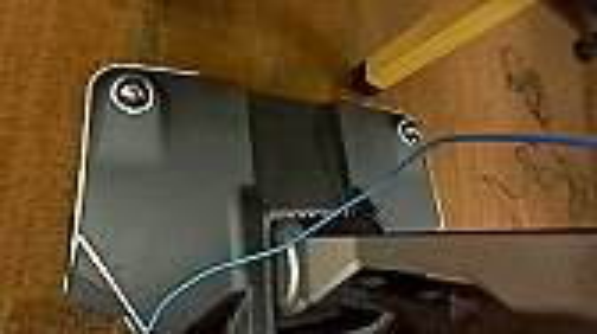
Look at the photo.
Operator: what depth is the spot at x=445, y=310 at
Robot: Looks like 257 mm.
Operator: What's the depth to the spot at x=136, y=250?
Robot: 401 mm or so.
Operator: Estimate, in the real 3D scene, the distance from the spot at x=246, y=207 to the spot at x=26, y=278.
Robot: I get 453 mm.
